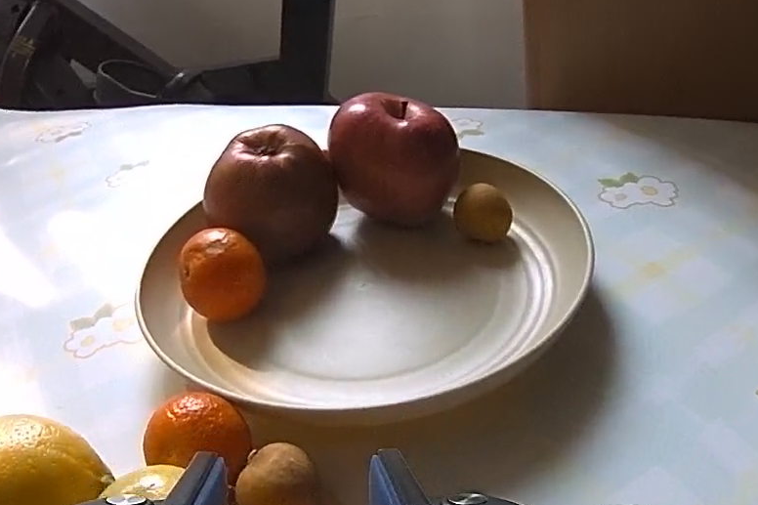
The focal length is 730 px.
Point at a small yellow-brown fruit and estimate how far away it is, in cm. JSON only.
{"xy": [484, 212], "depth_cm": 32.7}
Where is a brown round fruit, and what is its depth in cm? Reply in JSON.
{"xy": [275, 485], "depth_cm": 22.5}
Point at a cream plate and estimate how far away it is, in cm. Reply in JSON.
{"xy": [537, 297], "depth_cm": 29.3}
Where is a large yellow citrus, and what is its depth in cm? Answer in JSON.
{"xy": [10, 469], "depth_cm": 20.9}
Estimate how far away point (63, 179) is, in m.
0.491
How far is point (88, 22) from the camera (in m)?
0.928
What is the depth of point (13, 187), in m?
0.498
